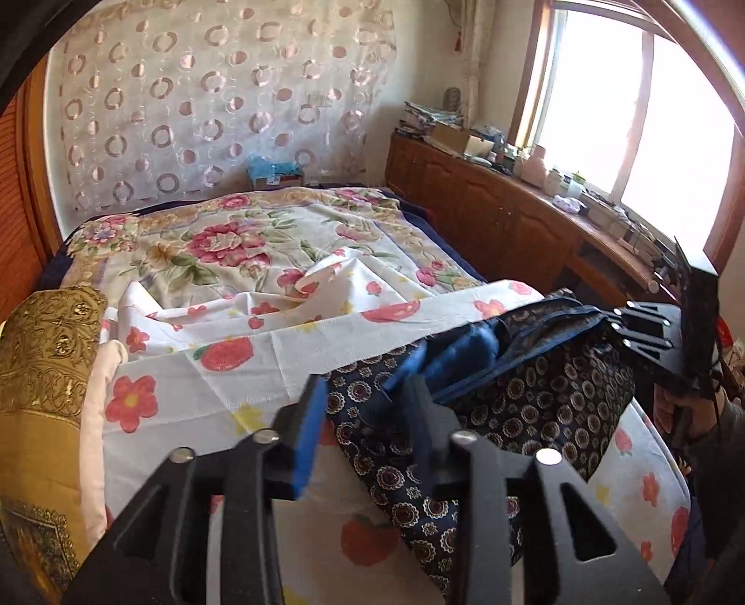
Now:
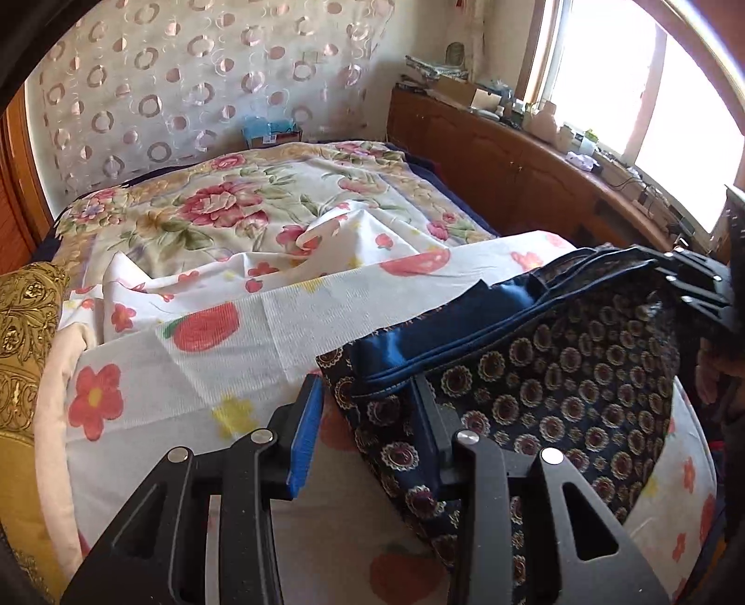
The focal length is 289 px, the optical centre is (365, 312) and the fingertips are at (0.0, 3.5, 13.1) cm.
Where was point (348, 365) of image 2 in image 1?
[332, 385]
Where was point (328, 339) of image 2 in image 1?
[319, 367]
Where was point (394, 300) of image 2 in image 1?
[370, 340]
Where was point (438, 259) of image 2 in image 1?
[409, 309]
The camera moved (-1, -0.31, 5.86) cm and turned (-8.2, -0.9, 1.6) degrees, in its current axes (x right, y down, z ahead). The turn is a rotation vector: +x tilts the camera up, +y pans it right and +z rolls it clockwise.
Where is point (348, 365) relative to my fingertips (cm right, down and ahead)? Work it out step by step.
Same point in image 1: (332, 385)
Lens distortion: too large to triangulate
Depth ~ 13.6 cm
Right of the camera = (x - centre x) * depth / focal length = (348 - 365) * 13.6 / 289 = -0.8 cm
Down from the camera = (y - centre y) * depth / focal length = (365 - 312) * 13.6 / 289 = 2.5 cm
Offset = (right, down, depth) - fingertips = (-0.8, 2.5, 13.6) - (0.0, 3.5, 13.1) = (-0.8, -1.0, 0.5) cm
Between the fingers? maybe
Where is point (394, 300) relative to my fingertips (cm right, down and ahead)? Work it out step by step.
Same point in image 1: (370, 340)
Lens distortion: small
With the camera's turn undone = (370, 340) rotated by (8.2, 0.9, -1.6) degrees = (375, 298)
Shift in x = 375 - 394 = -19 px
Pixels from centre = 375 - 365 = 10 px
Depth = (focal length * move right - pixels from centre * move ahead) / shift = (289 * (-1) - 10 * 5.86) / (-19) = (-289 - 58.6) / (-19) = -347.6 / (-19) = 18.3 cm
Right of the camera = (x - centre x) * depth / focal length = (394 - 365) * 18.3 / 289 = 1.8 cm
Down from the camera = (y - centre y) * depth / focal length = (300 - 312) * 18.3 / 289 = -0.8 cm
Offset = (right, down, depth) - fingertips = (1.8, -0.8, 18.3) - (0.0, 3.5, 13.1) = (1.8, -4.3, 5.2) cm
Between the fingers? no
